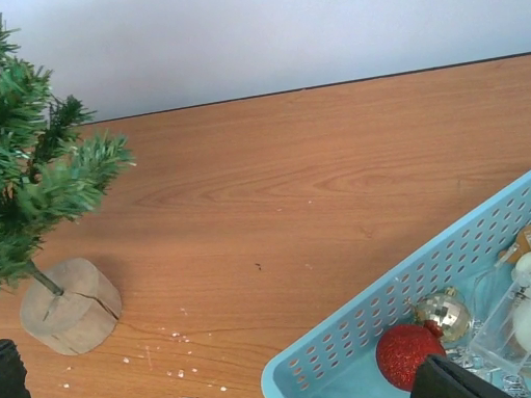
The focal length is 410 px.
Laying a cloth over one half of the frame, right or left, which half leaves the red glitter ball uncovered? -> left
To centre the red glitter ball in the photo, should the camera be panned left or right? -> right
